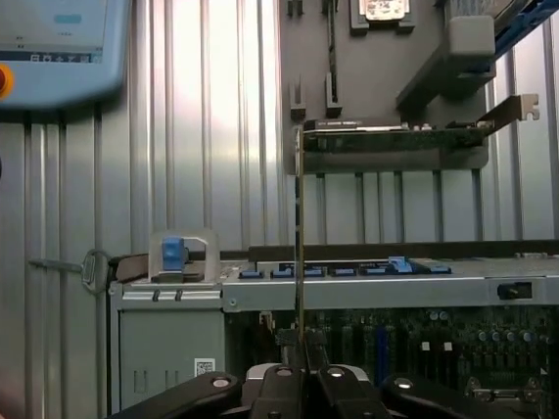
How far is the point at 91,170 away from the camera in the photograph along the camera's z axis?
1.352 ft

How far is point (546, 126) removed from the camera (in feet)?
1.299

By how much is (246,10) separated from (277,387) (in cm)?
41.4

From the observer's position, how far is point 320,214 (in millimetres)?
400

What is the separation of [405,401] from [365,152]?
31.1cm

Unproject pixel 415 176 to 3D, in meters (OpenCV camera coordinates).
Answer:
(0.140, -0.034, 0.399)

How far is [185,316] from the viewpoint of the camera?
23.5 cm

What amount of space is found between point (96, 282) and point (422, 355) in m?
0.338

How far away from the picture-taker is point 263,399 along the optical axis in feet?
0.293

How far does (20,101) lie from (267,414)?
1.369 feet

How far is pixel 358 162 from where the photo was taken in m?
0.398

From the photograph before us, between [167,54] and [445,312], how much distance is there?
38.9cm

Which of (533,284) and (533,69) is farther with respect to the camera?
(533,69)

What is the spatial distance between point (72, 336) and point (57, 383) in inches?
2.07

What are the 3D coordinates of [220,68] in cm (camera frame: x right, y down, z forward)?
(-6.3, -15.2, 41.3)

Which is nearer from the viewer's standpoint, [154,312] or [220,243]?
[154,312]

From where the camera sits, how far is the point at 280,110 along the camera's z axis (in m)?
0.407

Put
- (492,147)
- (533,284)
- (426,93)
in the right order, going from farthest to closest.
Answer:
(492,147) > (426,93) > (533,284)

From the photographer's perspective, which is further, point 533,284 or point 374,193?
point 374,193

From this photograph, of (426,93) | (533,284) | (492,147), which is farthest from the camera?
(492,147)

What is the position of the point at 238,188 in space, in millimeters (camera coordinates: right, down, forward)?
(-43, -22, 405)

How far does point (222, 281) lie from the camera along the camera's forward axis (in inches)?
9.47

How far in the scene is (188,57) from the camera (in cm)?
41.5
